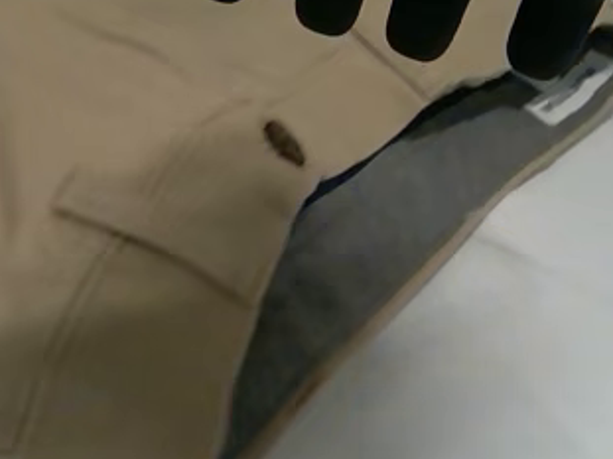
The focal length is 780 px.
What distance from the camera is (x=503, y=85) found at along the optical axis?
14.93 inches

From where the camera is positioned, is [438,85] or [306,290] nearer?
[306,290]

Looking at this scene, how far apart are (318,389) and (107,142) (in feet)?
0.336

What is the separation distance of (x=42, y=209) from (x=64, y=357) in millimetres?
49

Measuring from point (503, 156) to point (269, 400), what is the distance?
177mm

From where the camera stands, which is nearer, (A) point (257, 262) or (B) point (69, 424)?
(B) point (69, 424)

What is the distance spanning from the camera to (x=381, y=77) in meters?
0.339

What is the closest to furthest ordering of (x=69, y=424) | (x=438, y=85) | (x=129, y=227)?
(x=69, y=424) < (x=129, y=227) < (x=438, y=85)

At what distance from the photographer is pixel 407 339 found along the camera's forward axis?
239 mm

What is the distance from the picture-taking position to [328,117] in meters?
0.302

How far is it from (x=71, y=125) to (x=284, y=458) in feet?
0.412

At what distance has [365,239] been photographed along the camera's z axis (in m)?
0.263

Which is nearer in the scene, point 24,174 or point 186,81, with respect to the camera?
point 24,174

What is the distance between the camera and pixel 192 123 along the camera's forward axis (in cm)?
26.6

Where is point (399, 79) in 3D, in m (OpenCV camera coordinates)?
(0.040, -0.065, 0.343)

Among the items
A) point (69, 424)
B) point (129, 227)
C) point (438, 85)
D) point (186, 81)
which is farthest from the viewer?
point (438, 85)

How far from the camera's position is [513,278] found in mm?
280

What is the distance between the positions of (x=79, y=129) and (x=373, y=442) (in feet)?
0.431

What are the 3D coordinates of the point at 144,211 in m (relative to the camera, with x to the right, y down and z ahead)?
(-0.048, -0.005, 0.227)

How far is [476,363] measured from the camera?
243 millimetres

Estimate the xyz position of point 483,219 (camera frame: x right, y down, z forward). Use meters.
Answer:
(0.065, -0.004, 0.298)

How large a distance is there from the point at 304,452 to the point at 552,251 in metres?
0.147

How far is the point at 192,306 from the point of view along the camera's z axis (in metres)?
0.212
